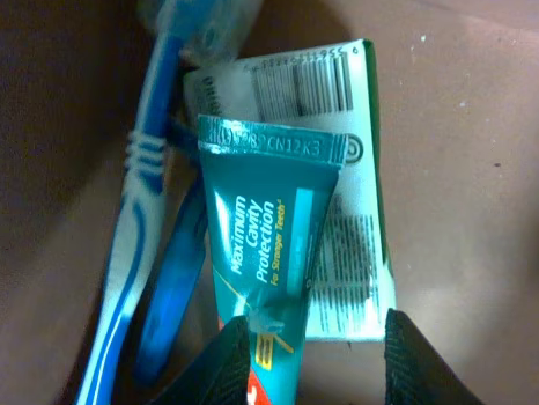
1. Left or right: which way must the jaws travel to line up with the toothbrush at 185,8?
left
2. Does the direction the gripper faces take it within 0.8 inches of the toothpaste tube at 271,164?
nope
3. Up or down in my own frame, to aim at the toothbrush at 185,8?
up
